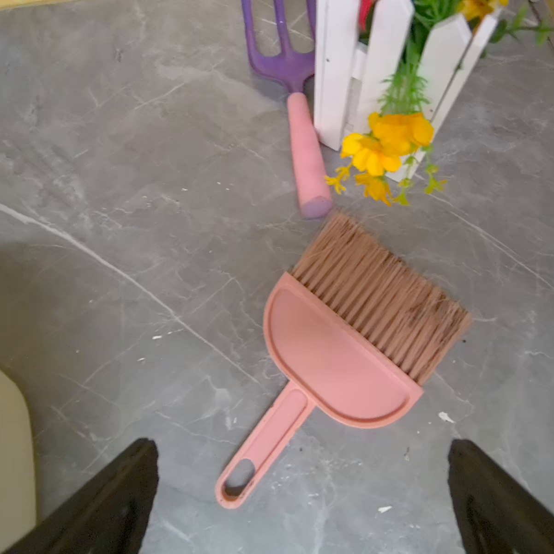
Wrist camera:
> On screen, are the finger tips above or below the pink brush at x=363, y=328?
The finger tips appear below the pink brush at x=363, y=328 in the shot.
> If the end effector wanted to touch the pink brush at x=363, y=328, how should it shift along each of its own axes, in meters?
Measured from the fingertips in the end effector's frame, the pink brush at x=363, y=328 lies 0.050 m to the right, 0.040 m down and 0.121 m forward.
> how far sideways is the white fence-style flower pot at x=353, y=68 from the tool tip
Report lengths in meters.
Laterally, the white fence-style flower pot at x=353, y=68 lies away from the gripper tips by 0.039 m to the right.
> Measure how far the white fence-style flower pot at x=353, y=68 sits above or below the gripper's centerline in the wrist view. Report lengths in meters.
In the gripper frame, the vertical correction needed to align with the white fence-style flower pot at x=353, y=68 is 0.112 m up.
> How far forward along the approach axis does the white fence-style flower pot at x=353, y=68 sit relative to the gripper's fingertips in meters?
Moving straight along its axis, the tool tip reaches the level of the white fence-style flower pot at x=353, y=68 after 0.175 m.
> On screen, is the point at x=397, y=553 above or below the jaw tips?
In the frame, the point at x=397, y=553 is below the jaw tips.
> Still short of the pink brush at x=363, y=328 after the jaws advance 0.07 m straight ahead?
Yep.
